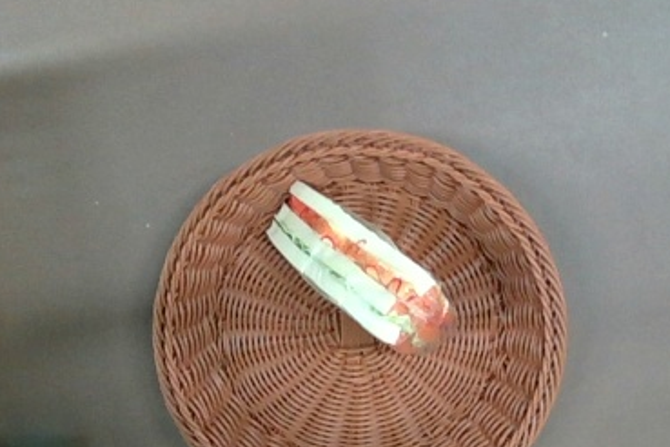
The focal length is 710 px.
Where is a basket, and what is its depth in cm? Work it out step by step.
Pixel: (311, 442)
Edges: (153, 331), (565, 331)
Size in pixels = 565 − 153 = 412 px
Actual size ≈ 29.2 cm
Depth = focal length × actual size / size in pixels = 710 × 29.2 / 412 = 50.3 cm
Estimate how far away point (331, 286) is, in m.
0.45
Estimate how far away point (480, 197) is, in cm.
48.3
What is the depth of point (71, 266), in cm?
54.9
